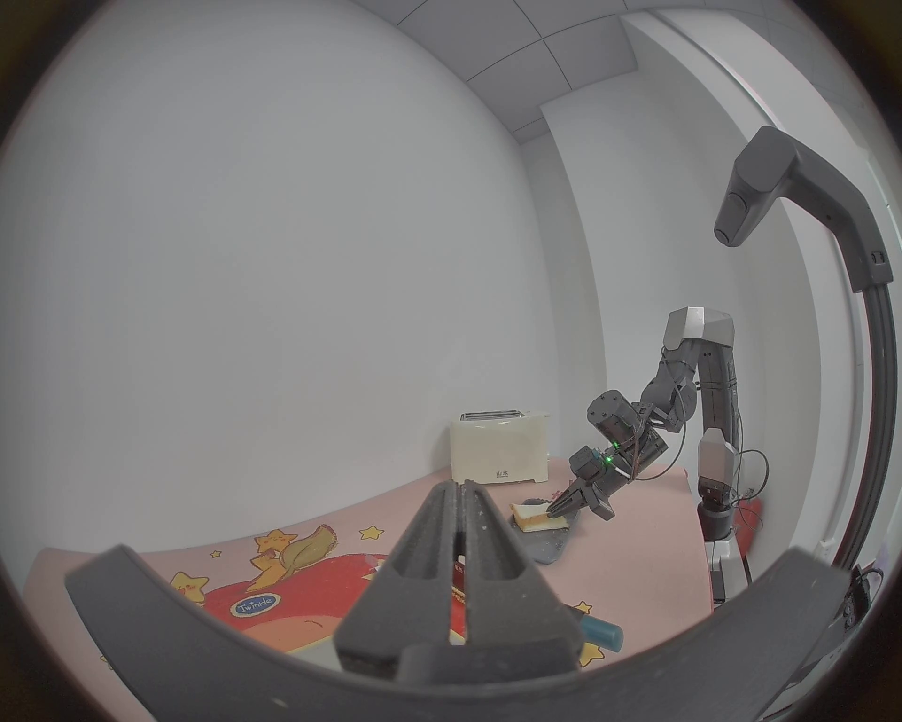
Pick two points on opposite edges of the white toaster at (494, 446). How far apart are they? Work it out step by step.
True size ≈ 21.9 cm
Edges: (450, 448), (546, 445)
Size in the image = √((546 - 450)² + (448 - 445)²) = 96 px
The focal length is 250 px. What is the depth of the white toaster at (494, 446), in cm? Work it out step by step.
Depth = focal length · true size / size in the image = 250 · 21.9 / 96 = 57.0 cm
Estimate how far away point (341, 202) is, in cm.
48.1
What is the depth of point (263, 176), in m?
0.340
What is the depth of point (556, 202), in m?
1.476
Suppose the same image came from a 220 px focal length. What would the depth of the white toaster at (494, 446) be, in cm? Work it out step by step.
Depth = focal length · true size / size in the image = 220 · 21.9 / 96 = 50.2 cm
